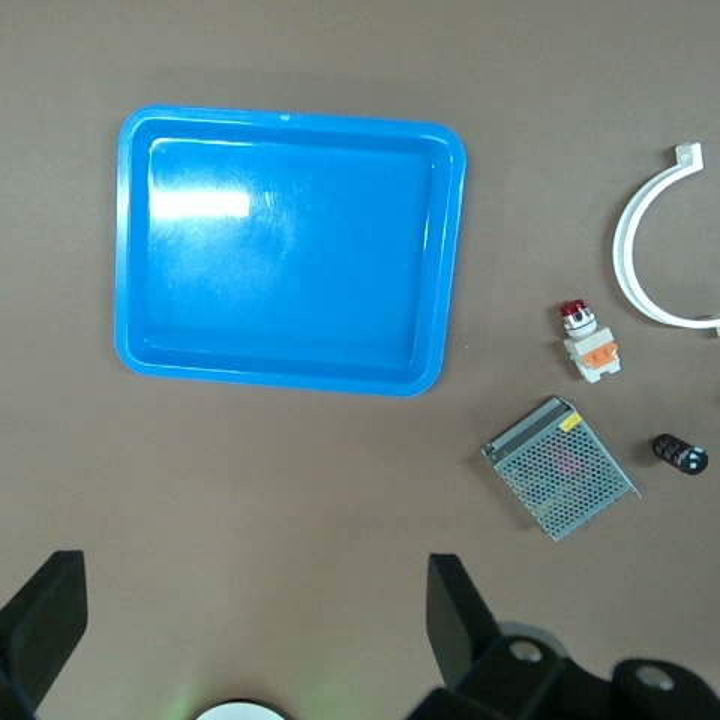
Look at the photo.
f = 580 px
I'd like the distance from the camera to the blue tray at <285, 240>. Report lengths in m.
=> Somewhere near 0.60 m.
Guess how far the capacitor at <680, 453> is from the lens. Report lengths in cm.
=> The camera is 58 cm from the capacitor at <680, 453>.
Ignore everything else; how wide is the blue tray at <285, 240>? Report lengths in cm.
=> I'd estimate 33 cm.
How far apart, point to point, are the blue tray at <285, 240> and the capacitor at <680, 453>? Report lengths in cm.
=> I'd say 45 cm.
